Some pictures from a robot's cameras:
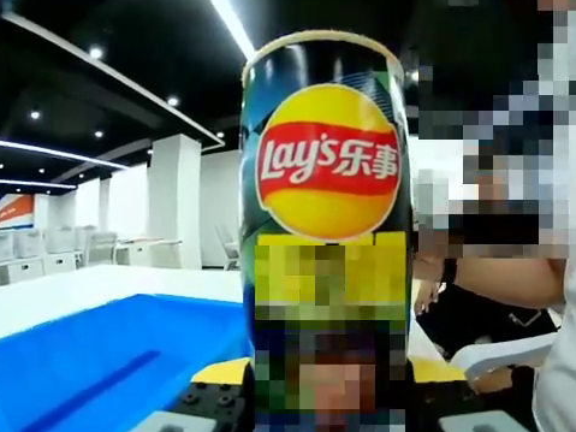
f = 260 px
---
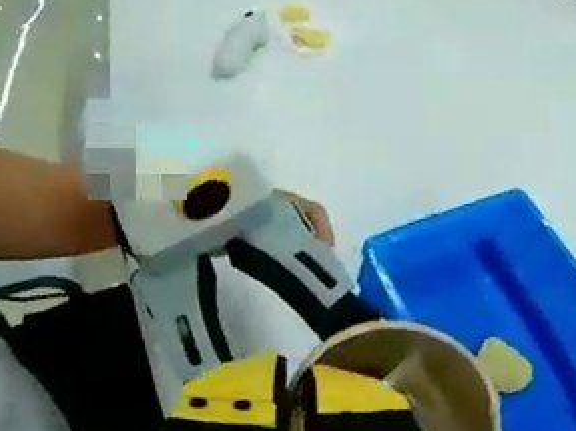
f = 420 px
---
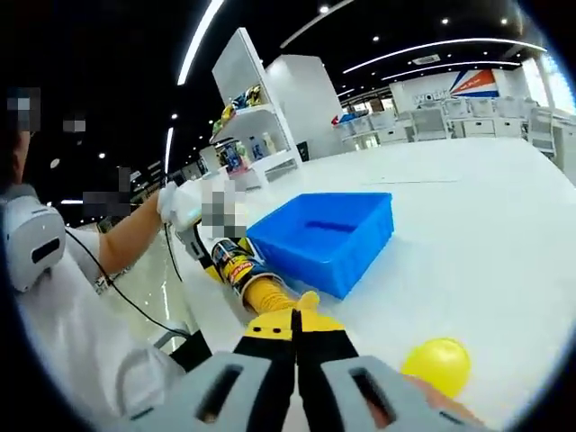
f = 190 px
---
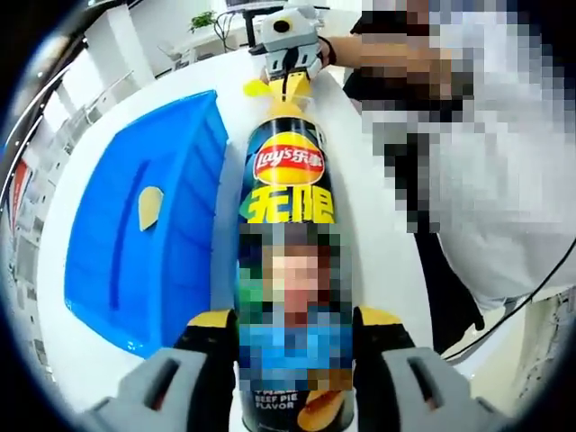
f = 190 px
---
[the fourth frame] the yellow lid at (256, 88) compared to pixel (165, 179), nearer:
pixel (165, 179)
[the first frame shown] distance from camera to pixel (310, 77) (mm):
66
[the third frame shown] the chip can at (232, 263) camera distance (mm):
278
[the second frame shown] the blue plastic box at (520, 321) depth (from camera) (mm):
340
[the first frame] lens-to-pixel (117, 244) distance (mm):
2368
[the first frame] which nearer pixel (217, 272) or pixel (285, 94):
pixel (285, 94)
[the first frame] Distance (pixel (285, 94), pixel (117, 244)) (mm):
3021
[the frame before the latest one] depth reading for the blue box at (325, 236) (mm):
377
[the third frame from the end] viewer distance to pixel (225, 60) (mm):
539
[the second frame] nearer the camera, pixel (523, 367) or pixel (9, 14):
pixel (523, 367)
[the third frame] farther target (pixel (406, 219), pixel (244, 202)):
pixel (244, 202)
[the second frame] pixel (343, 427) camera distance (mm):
79
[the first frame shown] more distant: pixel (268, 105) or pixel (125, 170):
pixel (125, 170)
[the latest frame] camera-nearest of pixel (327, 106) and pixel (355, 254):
pixel (355, 254)
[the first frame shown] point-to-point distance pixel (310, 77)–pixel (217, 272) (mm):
790
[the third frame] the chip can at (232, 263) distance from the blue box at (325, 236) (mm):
189
